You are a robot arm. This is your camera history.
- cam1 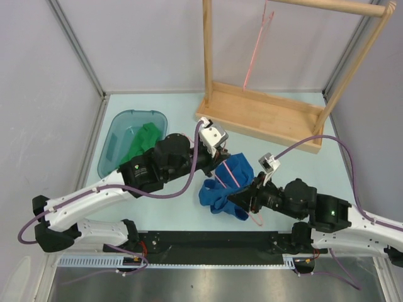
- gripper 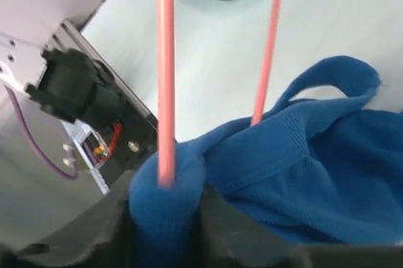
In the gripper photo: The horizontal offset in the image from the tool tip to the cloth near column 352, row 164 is 0.16 meters right.
